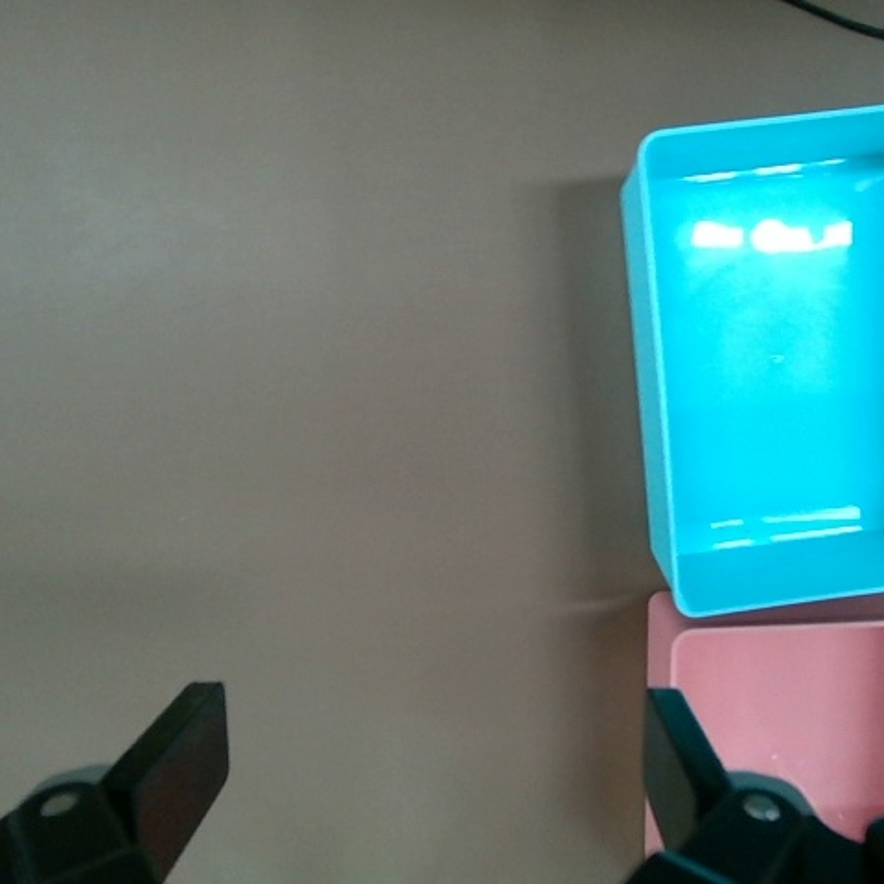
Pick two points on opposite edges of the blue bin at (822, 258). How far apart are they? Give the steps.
True size ~ 31.7 cm
Edge pixels: (816, 112), (858, 593)
Apparent size = sqrt((858 - 816)**2 + (593 - 112)**2) = 483 px
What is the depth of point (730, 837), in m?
0.10
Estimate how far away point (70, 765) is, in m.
0.58
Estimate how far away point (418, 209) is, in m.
0.54
